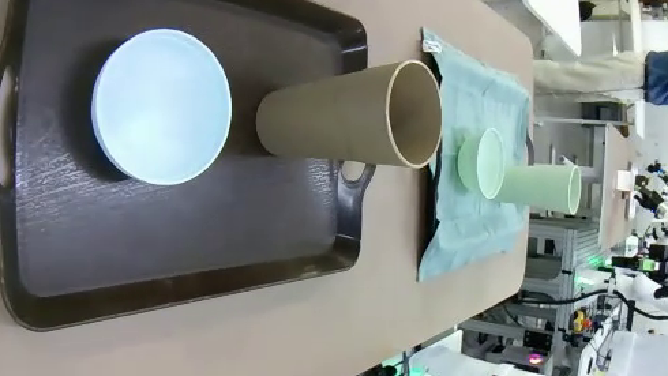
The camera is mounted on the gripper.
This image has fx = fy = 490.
For the tan cup at [378, 115], is its width over 4 cm? Yes.
